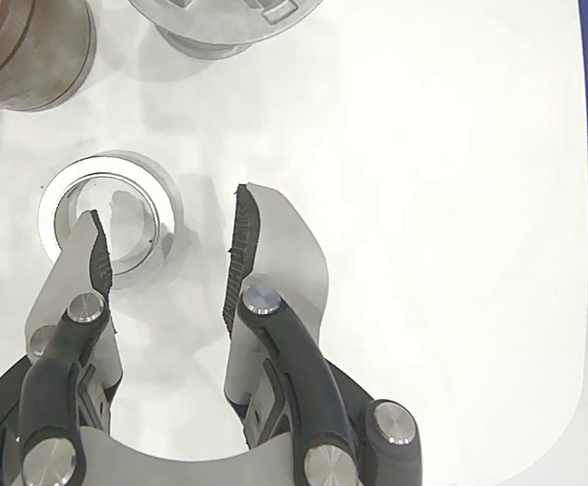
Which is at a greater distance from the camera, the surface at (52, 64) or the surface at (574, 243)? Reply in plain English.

Comparing the surface at (574, 243) and the surface at (52, 64), the more distant object is the surface at (574, 243).

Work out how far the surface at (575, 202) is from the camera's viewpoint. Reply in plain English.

The surface at (575, 202) sits 0.184 m from the camera.

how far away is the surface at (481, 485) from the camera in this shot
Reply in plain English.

The distance between the lens and the surface at (481, 485) is 0.216 m.

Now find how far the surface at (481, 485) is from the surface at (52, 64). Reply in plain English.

Going straight from the surface at (52, 64) to the surface at (481, 485) covers 0.264 m.

